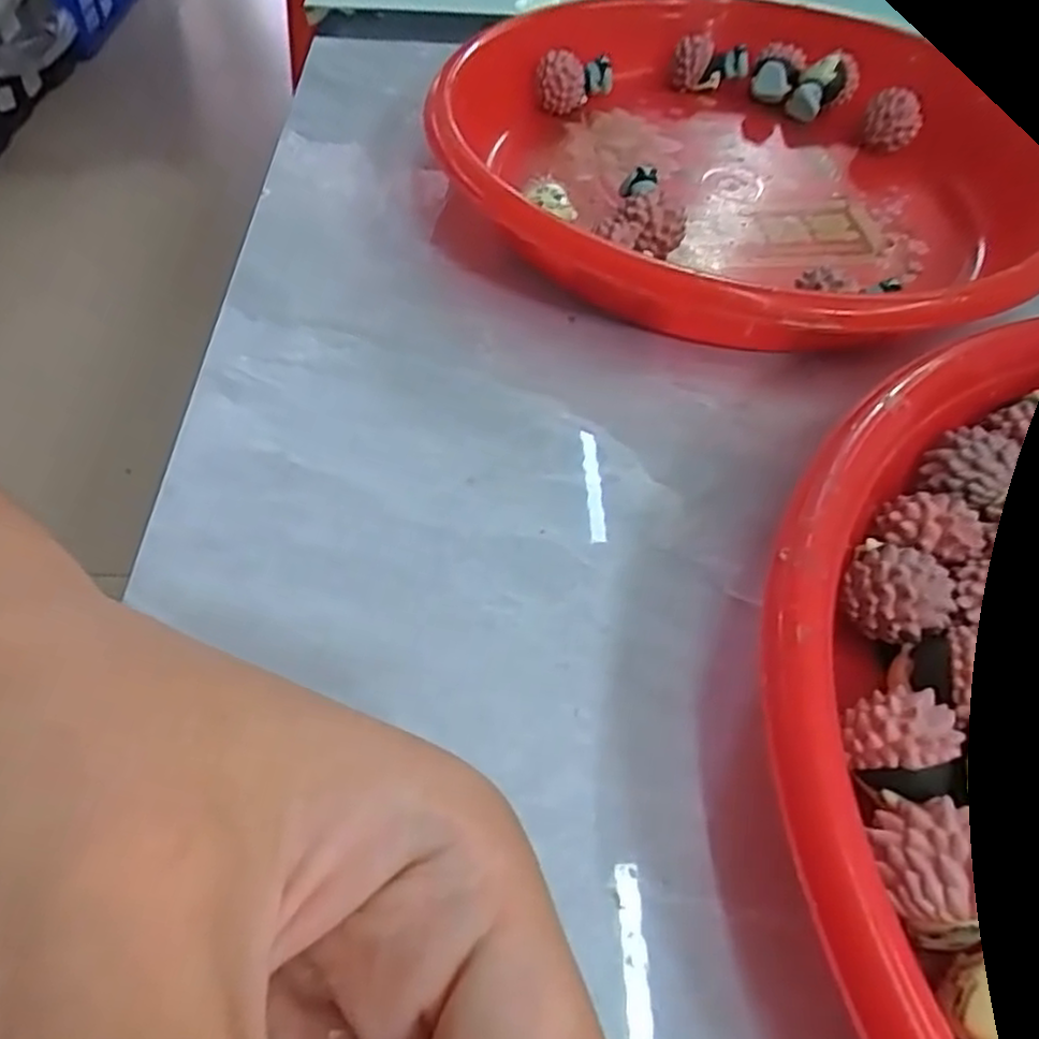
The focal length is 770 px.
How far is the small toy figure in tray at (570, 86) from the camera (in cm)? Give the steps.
Endpoints: (536, 82), (613, 82)
Physical size ≈ 2.9 cm
Size in the image = 613 - 536 = 77 px
Depth = focal length * physical size / size in the image = 770 * 2.9 / 77 = 29.0 cm
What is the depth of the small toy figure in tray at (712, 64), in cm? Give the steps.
Endpoints: (670, 62), (750, 62)
Physical size ≈ 3.1 cm
Size in the image = 750 - 670 = 80 px
Depth = focal length * physical size / size in the image = 770 * 3.1 / 80 = 29.8 cm
